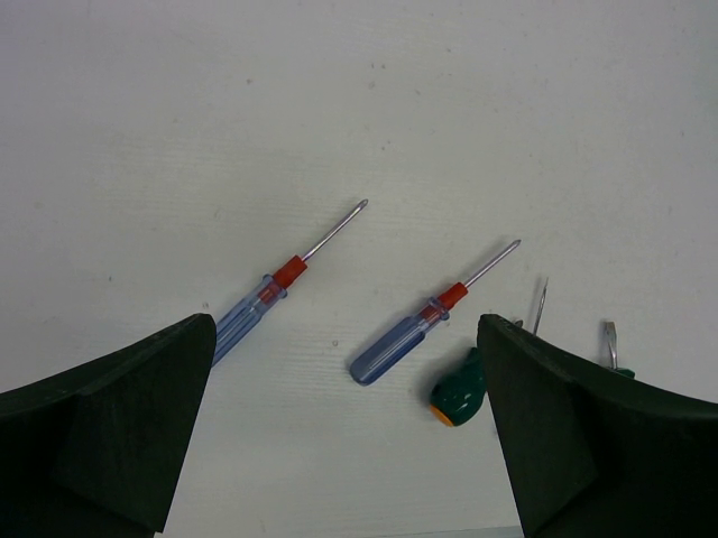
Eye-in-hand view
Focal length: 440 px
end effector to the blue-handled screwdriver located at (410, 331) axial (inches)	3.2
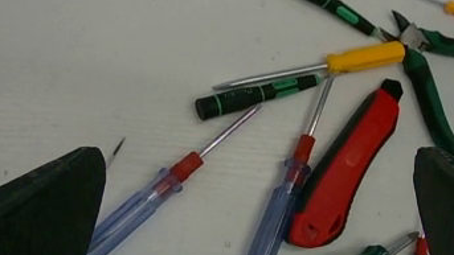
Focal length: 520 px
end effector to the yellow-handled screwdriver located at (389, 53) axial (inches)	8.3
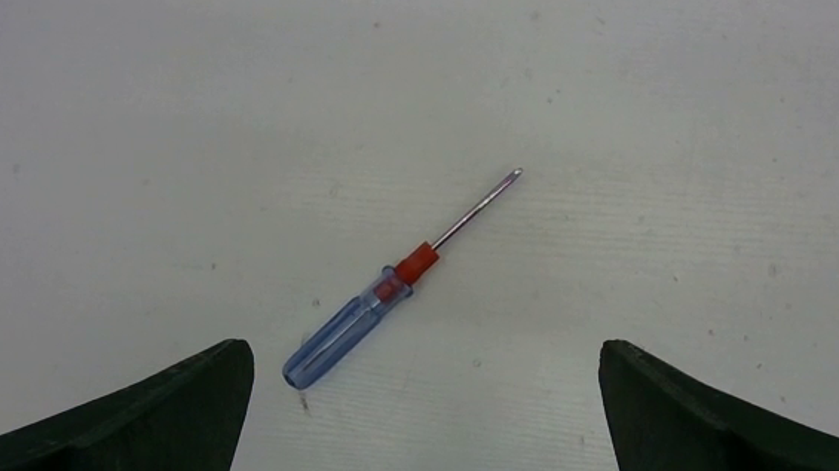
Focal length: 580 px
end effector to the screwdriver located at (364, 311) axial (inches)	3.8
